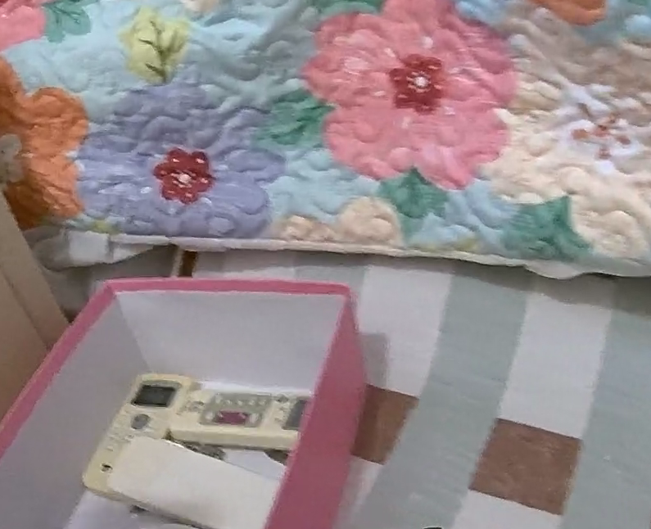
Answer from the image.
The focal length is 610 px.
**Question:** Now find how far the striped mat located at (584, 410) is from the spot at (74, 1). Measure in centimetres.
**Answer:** 50

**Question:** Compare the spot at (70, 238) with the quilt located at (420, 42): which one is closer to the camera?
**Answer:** quilt located at (420, 42)

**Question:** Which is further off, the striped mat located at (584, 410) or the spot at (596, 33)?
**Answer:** striped mat located at (584, 410)

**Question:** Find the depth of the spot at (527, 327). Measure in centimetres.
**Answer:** 46

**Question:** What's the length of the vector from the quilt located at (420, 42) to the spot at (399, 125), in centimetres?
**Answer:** 7

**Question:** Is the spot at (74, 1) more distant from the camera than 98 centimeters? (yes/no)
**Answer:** no

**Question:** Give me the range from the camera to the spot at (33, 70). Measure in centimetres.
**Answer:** 43

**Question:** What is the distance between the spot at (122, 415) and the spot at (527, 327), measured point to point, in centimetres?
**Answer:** 33

